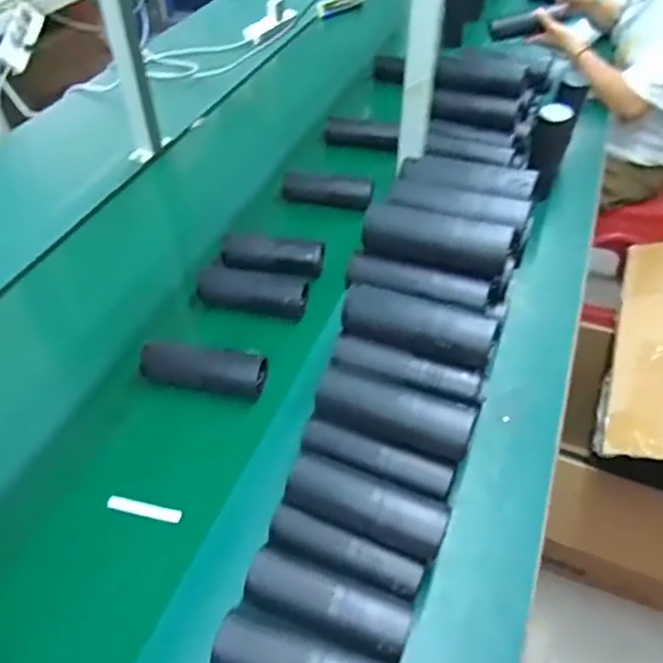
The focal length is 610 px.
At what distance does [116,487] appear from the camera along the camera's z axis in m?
0.735

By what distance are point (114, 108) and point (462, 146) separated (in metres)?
0.771

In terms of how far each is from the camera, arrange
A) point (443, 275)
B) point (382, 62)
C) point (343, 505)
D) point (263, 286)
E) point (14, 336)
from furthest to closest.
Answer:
point (382, 62)
point (14, 336)
point (263, 286)
point (443, 275)
point (343, 505)

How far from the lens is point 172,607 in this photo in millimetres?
635

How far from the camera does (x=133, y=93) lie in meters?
1.170

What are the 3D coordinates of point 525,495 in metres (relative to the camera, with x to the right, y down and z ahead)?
(0.222, 0.187, 0.693)

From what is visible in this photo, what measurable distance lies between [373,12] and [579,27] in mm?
600

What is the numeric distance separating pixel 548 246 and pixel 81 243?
0.821 meters

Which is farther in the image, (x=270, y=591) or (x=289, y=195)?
(x=289, y=195)

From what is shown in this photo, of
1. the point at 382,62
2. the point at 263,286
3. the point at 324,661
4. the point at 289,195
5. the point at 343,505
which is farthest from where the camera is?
the point at 382,62

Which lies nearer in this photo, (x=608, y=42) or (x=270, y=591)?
(x=270, y=591)

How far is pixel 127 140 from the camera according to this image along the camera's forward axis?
4.260 feet

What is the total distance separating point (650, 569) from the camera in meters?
1.094

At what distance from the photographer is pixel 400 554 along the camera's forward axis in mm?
592

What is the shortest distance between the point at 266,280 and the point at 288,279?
0.033 meters

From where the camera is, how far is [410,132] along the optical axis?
0.996 m

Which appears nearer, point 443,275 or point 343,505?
point 343,505

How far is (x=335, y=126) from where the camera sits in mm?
1279

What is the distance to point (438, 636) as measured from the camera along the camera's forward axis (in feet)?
1.992

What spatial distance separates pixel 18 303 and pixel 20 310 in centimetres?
1.1

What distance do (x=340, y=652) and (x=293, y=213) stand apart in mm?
778

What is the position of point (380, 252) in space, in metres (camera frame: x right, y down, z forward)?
(0.056, -0.089, 0.689)

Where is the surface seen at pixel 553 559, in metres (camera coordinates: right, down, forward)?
(0.527, 0.540, 1.438)
